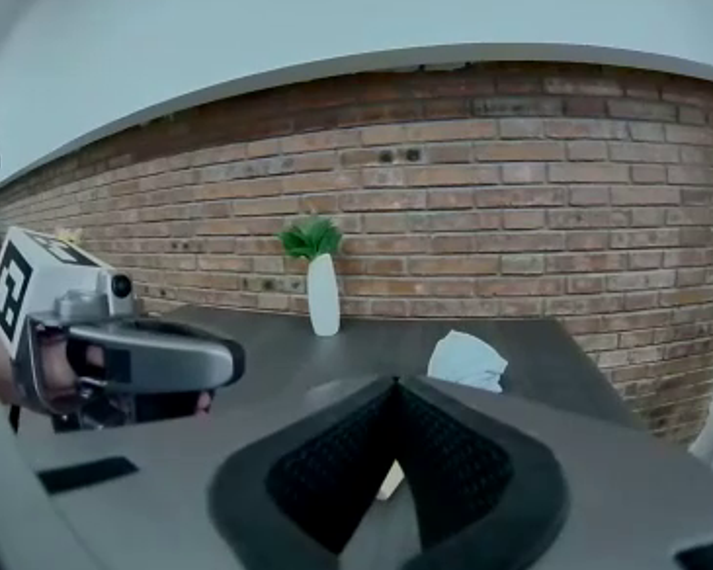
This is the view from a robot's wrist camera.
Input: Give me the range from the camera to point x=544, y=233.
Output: 66.3 cm
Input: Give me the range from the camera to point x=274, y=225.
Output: 88.5 cm
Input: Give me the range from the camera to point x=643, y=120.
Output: 48.4 cm
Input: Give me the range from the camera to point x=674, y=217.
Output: 52.9 cm
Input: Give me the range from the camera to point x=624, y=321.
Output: 65.6 cm
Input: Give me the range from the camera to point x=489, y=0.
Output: 42.6 cm
